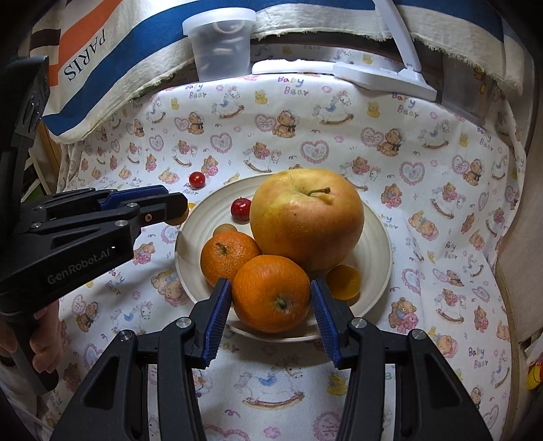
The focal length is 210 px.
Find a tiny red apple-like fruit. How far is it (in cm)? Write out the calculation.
Location: (241, 209)
Endpoints: (238, 223), (241, 197)
Apparent span = sqrt((241 - 238)^2 + (223 - 197)^2) = 26 px
True span: about 2.8 cm
Distance = focal length * true span / apparent span = 210 * 2.8 / 26 = 22.6 cm
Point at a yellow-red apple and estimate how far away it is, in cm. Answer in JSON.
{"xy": [307, 217], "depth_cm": 12.2}
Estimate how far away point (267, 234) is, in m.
0.136
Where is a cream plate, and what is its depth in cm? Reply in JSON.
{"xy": [373, 251], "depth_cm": 17.6}
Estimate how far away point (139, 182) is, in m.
0.313
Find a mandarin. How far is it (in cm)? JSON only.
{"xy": [227, 258], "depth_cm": 14.5}
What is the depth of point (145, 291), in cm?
16.6
